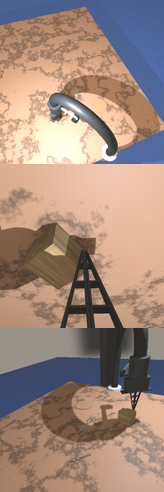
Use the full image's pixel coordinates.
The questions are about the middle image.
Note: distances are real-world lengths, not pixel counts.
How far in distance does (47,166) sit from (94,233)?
103 mm

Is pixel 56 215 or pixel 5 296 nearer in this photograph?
pixel 56 215

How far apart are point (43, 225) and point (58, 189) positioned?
0.053 metres

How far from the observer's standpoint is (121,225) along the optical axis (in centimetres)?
19.0

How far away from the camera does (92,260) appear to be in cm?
22.4

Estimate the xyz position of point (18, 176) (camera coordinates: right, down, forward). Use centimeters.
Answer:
(-7.2, -7.9, 14.5)

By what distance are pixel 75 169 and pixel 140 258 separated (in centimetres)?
17.5

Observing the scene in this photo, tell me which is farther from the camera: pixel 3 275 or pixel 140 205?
pixel 3 275

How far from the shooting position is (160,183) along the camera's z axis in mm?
162

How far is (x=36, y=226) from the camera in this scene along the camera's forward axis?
0.594ft

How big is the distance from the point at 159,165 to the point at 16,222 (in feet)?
0.617

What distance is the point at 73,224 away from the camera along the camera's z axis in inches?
7.21

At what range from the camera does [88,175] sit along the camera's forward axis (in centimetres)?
15.0

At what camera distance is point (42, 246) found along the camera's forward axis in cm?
14.9

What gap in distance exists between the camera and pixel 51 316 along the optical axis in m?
0.317

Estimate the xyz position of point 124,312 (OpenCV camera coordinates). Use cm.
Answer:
(10.6, 16.5, 32.9)

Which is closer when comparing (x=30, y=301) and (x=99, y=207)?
(x=99, y=207)
